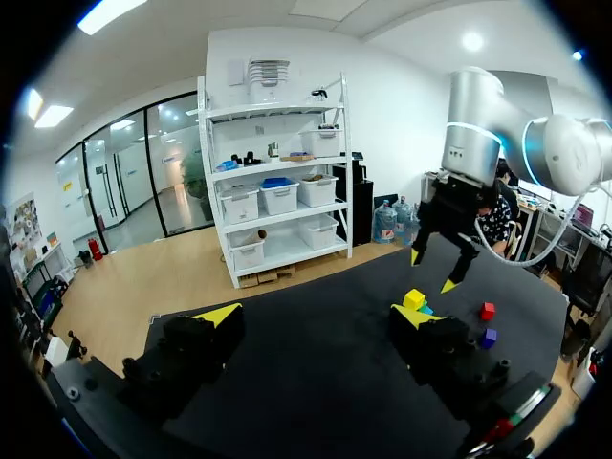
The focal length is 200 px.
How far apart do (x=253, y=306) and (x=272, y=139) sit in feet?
5.437

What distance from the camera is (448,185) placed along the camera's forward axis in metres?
0.261

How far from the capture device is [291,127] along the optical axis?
1720 millimetres

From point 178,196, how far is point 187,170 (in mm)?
421

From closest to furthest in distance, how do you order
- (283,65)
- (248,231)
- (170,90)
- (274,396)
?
(274,396) → (283,65) → (248,231) → (170,90)

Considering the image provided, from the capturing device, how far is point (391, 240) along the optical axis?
2.125 meters

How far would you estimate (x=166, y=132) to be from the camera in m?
2.029

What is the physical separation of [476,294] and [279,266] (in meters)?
1.476

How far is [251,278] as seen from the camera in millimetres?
1650

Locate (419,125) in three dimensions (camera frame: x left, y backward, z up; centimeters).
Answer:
(-139.9, -216.4, 145.2)

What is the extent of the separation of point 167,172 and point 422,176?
12.050 feet

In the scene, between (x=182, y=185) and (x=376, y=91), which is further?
(x=182, y=185)

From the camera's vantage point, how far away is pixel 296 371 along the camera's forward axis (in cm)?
30.5

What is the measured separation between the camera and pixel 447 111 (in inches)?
86.68

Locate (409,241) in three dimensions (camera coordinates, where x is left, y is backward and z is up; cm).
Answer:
(-101.3, -199.5, -8.3)

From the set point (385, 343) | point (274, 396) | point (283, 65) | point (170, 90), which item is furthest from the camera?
point (170, 90)

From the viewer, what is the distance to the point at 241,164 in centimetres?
142.7

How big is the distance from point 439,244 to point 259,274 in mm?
1422

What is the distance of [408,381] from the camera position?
10.12 inches

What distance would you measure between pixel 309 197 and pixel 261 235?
48.6 cm

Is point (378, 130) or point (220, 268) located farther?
point (378, 130)

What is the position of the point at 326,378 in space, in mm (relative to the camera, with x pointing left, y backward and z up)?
(-20, -289, -255)

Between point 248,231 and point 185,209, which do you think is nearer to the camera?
point 248,231
